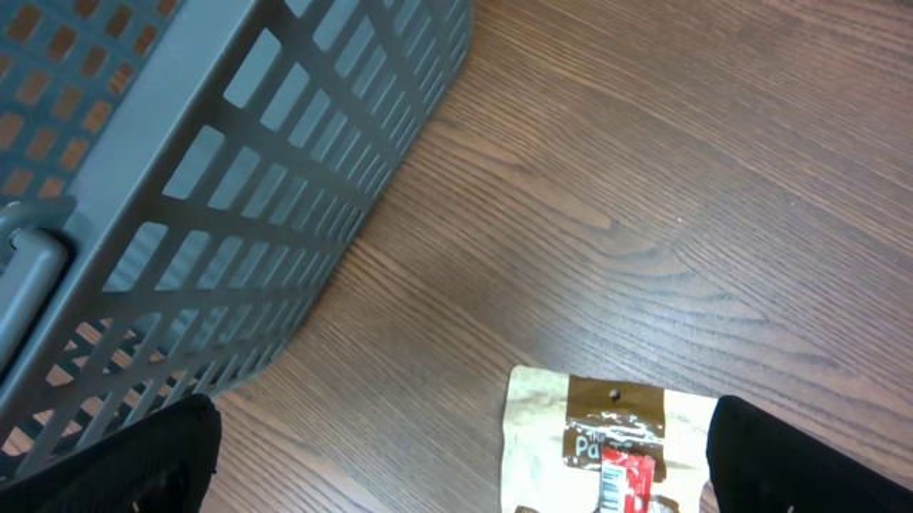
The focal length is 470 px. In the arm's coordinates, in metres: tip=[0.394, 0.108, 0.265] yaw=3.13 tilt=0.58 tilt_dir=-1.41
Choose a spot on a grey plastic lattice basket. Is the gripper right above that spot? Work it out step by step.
Grey plastic lattice basket: pixel (214, 120)
Spot straight below the gripper: (495, 338)
Error right in the picture ≈ -0.080 m
Error up in the picture ≈ 0.080 m
Picture right, in the arm's axes = (cos(yaw), sin(yaw)) = (cos(3.13), sin(3.13)) = (-1.000, 0.012)
Picture up, in the arm's axes = (-sin(yaw), cos(yaw)) = (-0.012, -1.000)
Move = error right × picture right + error up × picture up = -0.080 × (-1.000, 0.012) + 0.080 × (-0.012, -1.000) = (0.079, -0.081) m
Target = tip + move = (0.394, 0.108) + (0.079, -0.081) = (0.473, 0.027) m
Distance to move = √(0.079² + (-0.081)²) = 0.113 m
Lined up (within 0.02 m)? 0.113 ≥ 0.02, so no
